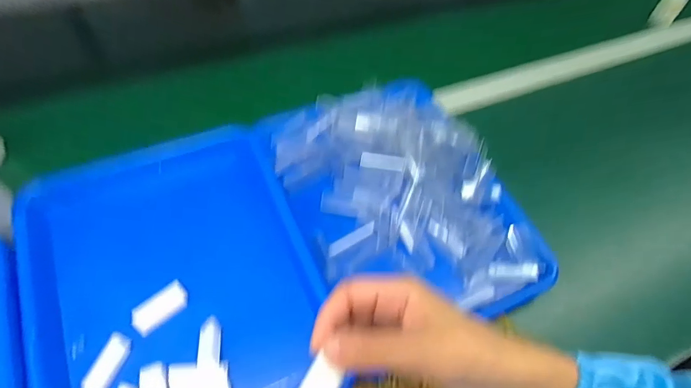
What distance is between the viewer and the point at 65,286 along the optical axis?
0.425 m

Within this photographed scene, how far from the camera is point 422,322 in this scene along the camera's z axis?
24.1cm

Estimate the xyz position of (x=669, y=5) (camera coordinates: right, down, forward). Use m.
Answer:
(0.597, -0.346, 0.705)

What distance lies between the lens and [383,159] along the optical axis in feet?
1.568

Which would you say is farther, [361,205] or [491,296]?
[361,205]

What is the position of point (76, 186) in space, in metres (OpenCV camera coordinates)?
(-0.283, -0.007, 0.468)

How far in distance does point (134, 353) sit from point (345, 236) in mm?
225

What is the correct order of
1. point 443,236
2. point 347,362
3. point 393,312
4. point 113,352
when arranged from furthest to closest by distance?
point 443,236 > point 113,352 > point 393,312 > point 347,362

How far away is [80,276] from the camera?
0.434 meters

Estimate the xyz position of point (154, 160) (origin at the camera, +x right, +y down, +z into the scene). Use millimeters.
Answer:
(-214, -37, 492)

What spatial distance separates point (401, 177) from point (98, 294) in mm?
337

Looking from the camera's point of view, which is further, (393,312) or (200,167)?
(200,167)

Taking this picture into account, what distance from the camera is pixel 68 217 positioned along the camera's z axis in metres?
0.454

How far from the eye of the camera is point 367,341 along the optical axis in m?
0.237

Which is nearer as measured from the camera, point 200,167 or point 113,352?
point 113,352

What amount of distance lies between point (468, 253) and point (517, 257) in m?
0.058

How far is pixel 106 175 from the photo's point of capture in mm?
478

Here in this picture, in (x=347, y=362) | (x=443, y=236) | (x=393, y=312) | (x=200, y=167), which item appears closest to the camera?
(x=347, y=362)

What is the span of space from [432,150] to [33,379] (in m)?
0.429

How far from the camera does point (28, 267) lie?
414 millimetres

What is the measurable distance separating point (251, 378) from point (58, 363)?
0.163 m

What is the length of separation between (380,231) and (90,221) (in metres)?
0.306

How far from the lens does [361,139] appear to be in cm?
49.9
